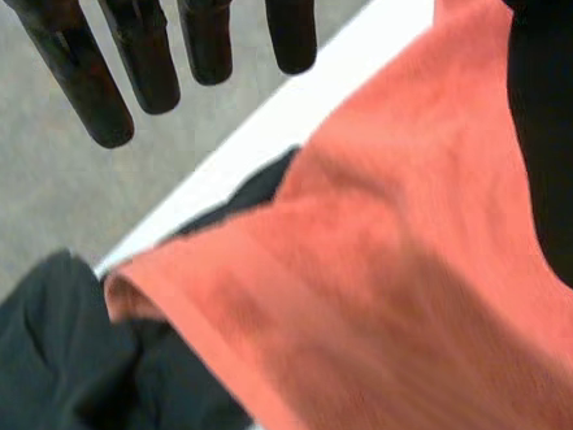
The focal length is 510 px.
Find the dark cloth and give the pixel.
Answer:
(52, 429)

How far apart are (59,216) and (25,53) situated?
197 millimetres

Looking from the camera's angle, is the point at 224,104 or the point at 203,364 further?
the point at 224,104

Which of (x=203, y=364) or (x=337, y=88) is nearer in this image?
(x=203, y=364)

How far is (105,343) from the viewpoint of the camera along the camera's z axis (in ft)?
1.195

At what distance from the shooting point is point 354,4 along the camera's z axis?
718mm

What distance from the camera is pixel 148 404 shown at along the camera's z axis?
0.317 meters

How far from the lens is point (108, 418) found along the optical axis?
0.971ft

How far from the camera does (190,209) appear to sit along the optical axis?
0.621 m

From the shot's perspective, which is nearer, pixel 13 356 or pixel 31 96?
pixel 13 356

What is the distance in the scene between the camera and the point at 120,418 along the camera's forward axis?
0.308 m

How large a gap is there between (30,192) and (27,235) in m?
0.056

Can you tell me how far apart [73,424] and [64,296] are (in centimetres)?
20.2

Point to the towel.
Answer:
[442, 351]

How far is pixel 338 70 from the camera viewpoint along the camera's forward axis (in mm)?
626

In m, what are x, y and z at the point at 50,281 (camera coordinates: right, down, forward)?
(-0.226, 0.064, 0.489)

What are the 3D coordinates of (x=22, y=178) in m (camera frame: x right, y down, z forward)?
(-0.323, -0.044, 0.634)

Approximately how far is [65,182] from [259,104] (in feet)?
0.891

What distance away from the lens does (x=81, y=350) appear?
1.210ft
